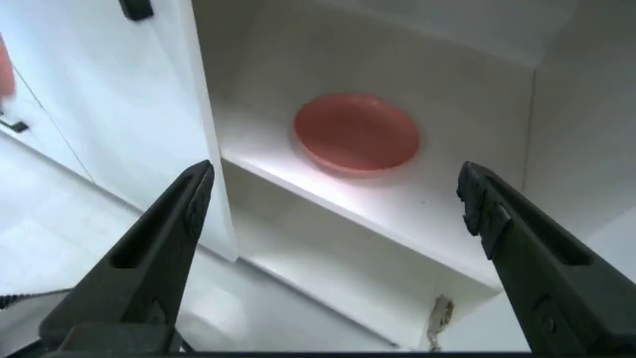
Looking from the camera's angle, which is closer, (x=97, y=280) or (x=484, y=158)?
(x=97, y=280)

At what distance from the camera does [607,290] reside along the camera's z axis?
6.7cm

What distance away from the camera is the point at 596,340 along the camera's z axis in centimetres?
6.1

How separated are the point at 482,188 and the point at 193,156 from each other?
426 millimetres

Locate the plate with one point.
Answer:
[355, 131]

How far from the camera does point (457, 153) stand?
1.481 ft

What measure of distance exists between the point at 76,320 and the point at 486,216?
10.8 centimetres

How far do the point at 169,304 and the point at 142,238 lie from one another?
18mm

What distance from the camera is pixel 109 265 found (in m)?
0.073

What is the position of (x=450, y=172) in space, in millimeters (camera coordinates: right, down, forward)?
(179, -8, 432)

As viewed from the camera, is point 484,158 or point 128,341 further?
point 484,158

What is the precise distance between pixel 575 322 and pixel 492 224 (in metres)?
0.036

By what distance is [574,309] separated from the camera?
2.58 inches

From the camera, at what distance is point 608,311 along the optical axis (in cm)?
6.2

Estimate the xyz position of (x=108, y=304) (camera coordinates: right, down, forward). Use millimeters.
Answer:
(-41, 25, 64)

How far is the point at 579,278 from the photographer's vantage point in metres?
0.069

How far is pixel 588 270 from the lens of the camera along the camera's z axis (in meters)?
0.072
